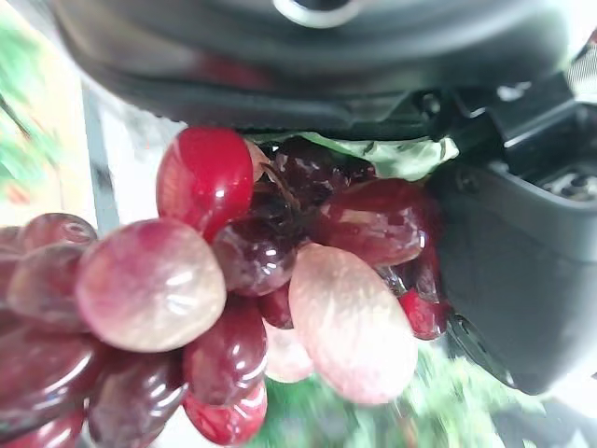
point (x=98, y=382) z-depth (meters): 0.060
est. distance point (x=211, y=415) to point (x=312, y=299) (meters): 0.047
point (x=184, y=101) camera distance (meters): 0.053
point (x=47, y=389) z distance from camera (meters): 0.053
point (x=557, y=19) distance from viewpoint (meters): 0.040
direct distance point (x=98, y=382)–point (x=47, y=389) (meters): 0.009
